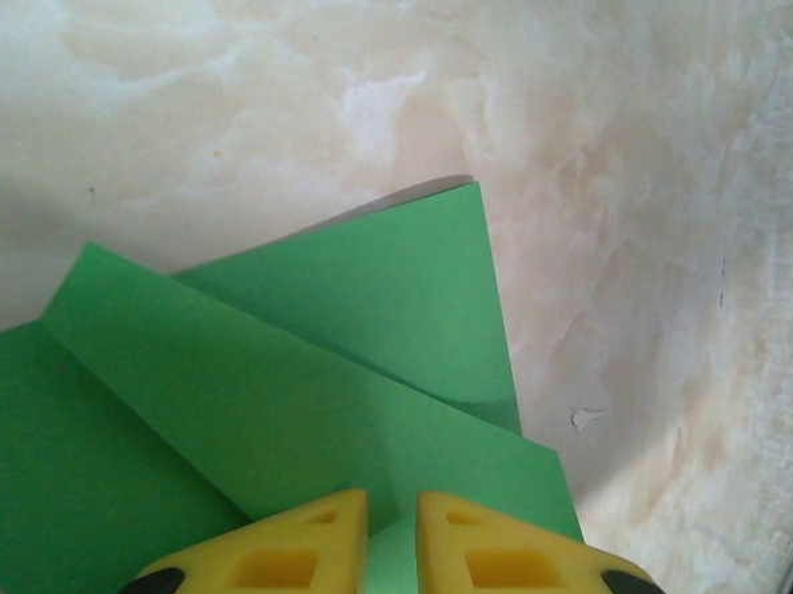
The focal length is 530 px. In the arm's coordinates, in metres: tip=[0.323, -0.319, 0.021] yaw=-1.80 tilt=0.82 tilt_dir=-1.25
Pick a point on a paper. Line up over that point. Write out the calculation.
Paper: at (278, 419)
Going straight down, the gripper lands at: (373, 508)
Offset right in the image: about -0.020 m
Offset up in the image: about 0.020 m
Image right, in the arm's axes = (cos(yaw), sin(yaw)) = (cos(-1.80), sin(-1.80)) = (-0.227, -0.974)
Image up, in the arm's axes = (-sin(yaw), cos(yaw)) = (0.974, -0.227)
Move = offset right * image right + offset up * image up = -0.020 * (-0.227, -0.974) + 0.020 * (0.974, -0.227) = (0.024, 0.015) m
Target = tip + move = (0.323, -0.319) + (0.024, 0.015) = (0.347, -0.304) m
Length of the move = sqrt(0.024^2 + 0.015^2) = 0.028 m
Already lined up (within 0.02 m)? 0.028 >= 0.02, so no
